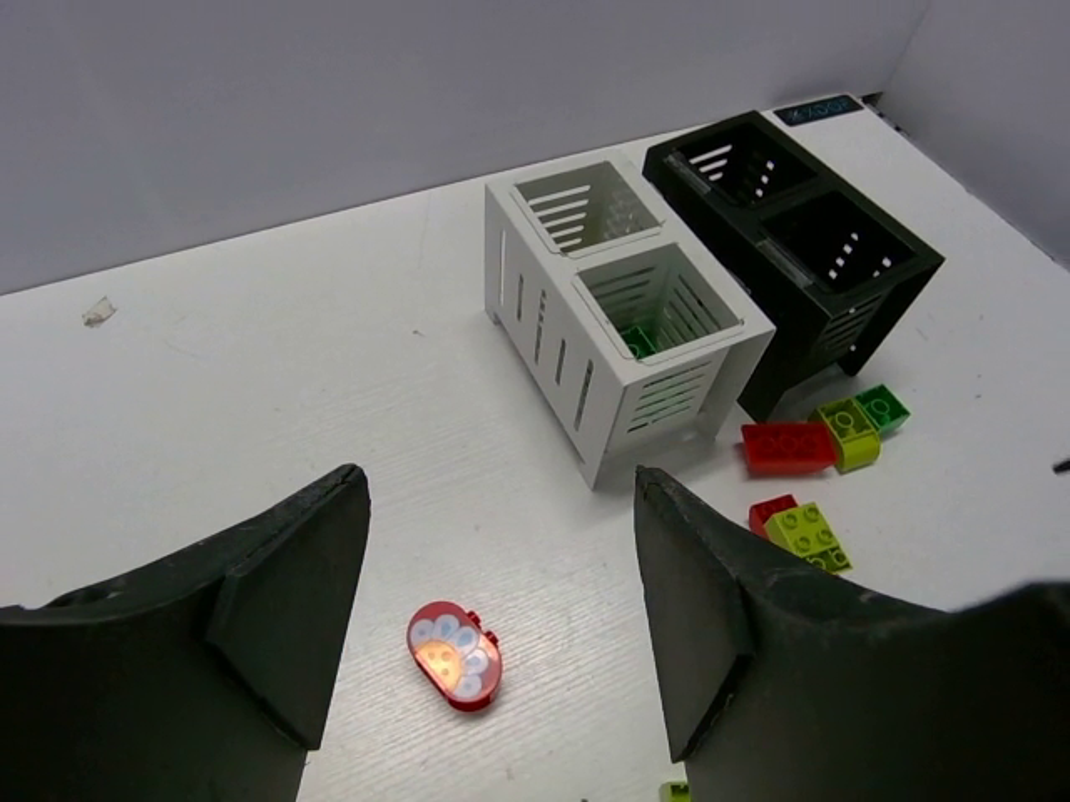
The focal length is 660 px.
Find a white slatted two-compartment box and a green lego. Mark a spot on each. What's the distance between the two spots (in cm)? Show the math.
White slatted two-compartment box: pixel (637, 309), depth ≈ 46.8 cm
Green lego: pixel (856, 438), depth ≈ 47.7 cm
Difference in the image plane ≈ 18.6 cm
Depth difference = 47.7 − 46.8 = 0.9 cm
Distance = √(difference in the image plane² + depth difference²) = √(18.6² + 0.9²) = 18.6 cm
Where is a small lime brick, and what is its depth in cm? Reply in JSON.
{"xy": [886, 410], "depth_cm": 49.1}
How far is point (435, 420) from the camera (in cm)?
49.7
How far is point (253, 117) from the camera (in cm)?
51.7
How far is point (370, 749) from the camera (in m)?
0.37
